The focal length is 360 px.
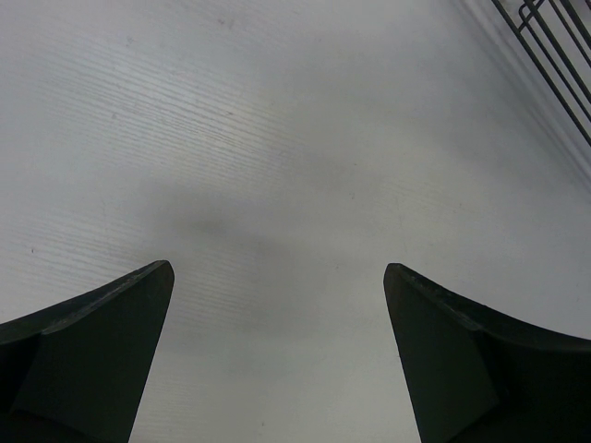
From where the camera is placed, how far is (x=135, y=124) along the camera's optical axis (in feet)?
0.758

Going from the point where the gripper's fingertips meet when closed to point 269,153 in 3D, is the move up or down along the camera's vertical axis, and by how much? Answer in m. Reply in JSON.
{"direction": "up", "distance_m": 0.070}

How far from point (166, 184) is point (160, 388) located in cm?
14.9

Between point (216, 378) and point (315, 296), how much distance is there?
9.8 centimetres

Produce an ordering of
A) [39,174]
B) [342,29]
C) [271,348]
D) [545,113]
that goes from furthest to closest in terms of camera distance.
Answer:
[545,113]
[271,348]
[342,29]
[39,174]

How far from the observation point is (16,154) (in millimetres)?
215

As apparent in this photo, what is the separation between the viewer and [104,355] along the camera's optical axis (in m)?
0.097

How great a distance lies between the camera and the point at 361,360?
309 millimetres

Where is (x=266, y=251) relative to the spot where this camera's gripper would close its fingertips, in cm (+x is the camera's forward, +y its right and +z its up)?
(12.0, -1.3, -0.1)

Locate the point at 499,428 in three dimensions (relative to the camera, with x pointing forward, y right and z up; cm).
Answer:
(7.2, 4.2, -4.1)

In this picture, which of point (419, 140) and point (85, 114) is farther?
point (419, 140)

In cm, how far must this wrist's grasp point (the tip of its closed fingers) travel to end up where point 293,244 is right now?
12.5

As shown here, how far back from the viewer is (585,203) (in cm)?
35.5

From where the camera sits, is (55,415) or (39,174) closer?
(55,415)

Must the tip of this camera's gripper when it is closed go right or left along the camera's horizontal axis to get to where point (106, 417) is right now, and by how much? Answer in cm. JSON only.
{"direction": "left", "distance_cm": 4.5}

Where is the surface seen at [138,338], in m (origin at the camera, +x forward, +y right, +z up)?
(0.118, -0.050, -0.036)

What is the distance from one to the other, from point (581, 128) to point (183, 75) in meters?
0.339

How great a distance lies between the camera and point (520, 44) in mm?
302

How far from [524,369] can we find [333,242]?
0.732ft

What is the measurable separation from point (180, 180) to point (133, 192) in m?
0.031

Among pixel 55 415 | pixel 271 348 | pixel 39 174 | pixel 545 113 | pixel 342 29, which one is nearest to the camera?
pixel 55 415

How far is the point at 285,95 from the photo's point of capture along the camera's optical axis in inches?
10.06

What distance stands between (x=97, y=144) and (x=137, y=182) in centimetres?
3.3

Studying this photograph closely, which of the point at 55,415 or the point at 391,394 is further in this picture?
the point at 391,394

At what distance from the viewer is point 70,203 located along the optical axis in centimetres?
22.7

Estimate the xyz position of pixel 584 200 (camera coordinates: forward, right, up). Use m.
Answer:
(0.354, 0.292, 0.027)

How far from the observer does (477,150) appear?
0.309 meters
